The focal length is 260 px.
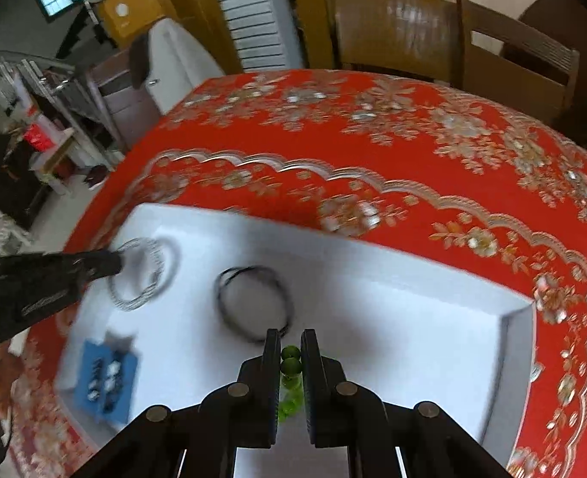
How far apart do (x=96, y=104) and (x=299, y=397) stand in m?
1.099

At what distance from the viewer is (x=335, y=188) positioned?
0.232 m

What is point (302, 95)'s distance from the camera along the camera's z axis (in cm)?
33.8

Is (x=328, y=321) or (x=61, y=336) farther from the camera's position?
(x=61, y=336)

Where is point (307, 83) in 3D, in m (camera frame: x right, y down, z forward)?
(0.023, -0.244, 0.362)

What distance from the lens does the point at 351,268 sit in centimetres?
17.9

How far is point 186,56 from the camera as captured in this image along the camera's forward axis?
56.9cm

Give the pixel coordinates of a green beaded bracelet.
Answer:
[291,367]

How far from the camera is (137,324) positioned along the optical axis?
191 millimetres

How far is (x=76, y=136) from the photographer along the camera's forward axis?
1603 millimetres

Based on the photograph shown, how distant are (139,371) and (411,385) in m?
0.204

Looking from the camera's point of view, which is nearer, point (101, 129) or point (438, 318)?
point (438, 318)

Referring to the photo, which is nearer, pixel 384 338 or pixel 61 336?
pixel 384 338

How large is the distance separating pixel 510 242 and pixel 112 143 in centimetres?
245.4

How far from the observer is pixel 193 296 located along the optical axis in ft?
0.639

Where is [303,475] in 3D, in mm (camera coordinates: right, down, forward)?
(8, 144, 115)

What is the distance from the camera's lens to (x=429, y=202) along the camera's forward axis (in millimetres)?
208

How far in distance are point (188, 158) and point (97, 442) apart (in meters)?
0.318
